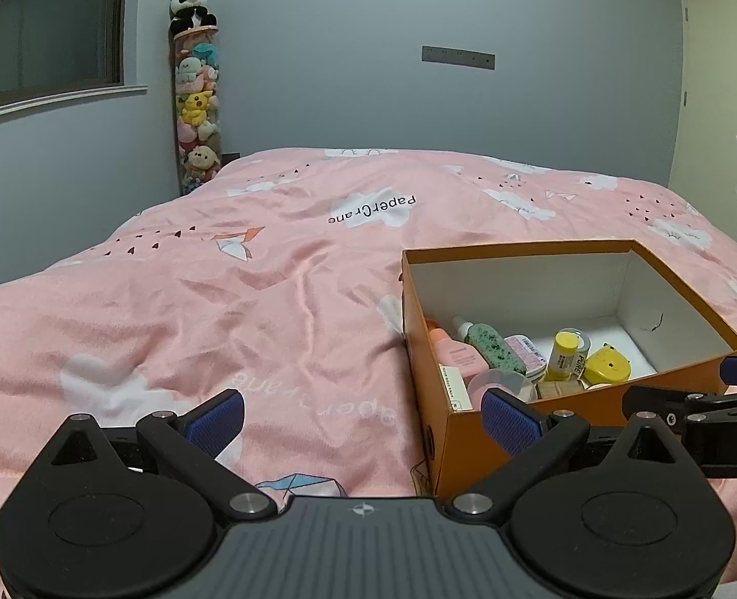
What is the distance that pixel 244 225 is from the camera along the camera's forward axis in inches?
25.66

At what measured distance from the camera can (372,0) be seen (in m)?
1.640

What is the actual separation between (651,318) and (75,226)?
175.4cm

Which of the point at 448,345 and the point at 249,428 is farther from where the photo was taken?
the point at 448,345

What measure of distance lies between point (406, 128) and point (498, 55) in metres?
0.726

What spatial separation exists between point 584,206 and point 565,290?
2.261 ft

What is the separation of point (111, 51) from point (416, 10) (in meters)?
1.649

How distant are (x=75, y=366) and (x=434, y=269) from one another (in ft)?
1.132

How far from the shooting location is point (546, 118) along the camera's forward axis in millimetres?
1932

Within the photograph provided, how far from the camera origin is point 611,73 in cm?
171.1

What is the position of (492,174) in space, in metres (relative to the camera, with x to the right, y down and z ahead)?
(0.380, -0.382, 1.084)

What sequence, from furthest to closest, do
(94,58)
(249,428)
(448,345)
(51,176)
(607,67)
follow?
(607,67)
(94,58)
(51,176)
(448,345)
(249,428)

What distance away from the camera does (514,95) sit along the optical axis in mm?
1887

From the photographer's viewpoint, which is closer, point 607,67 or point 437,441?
point 437,441

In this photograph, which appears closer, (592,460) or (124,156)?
(592,460)

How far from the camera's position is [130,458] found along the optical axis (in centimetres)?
8.2

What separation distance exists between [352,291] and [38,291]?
1.093ft

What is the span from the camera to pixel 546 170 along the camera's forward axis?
1.258 meters

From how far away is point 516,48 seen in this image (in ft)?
5.685

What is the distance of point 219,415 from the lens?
12.0cm

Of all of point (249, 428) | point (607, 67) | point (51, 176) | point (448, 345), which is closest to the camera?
point (249, 428)

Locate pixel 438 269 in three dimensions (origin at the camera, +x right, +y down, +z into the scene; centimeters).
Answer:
(7.4, -3.2, 39.5)

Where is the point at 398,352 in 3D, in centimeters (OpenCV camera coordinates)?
(3.1, 5.4, 39.1)
